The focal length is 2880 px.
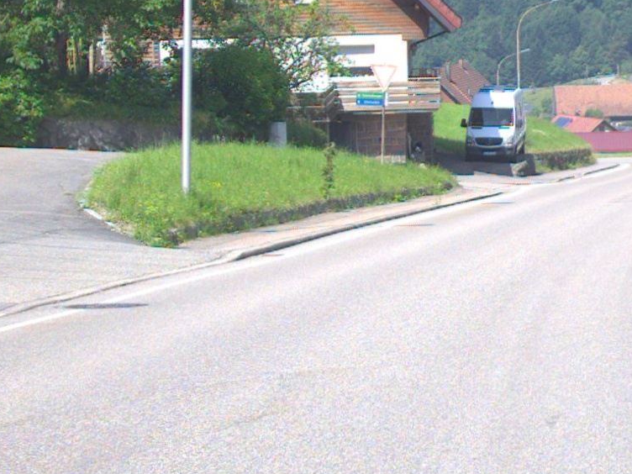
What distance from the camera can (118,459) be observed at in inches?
554

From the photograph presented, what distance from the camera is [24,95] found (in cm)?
7927

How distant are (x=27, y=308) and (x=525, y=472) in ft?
46.9

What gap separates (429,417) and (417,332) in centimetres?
674

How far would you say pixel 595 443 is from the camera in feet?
48.8

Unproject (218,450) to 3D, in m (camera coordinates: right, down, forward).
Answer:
(-0.49, 1.06, 14.49)

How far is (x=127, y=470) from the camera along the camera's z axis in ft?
44.8

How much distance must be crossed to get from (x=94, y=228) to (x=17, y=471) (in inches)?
1086

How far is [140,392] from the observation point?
1779 centimetres

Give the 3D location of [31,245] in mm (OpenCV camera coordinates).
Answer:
(-3691, 107, 37622)

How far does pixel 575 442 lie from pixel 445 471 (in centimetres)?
142

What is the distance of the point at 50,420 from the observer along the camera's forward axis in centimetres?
1610

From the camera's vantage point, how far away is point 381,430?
1553 centimetres

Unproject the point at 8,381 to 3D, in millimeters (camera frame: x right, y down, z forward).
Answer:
(-1980, 929, 18720)

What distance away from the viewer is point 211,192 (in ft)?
149

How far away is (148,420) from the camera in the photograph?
1603cm

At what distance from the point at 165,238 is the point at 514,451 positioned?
27.2m
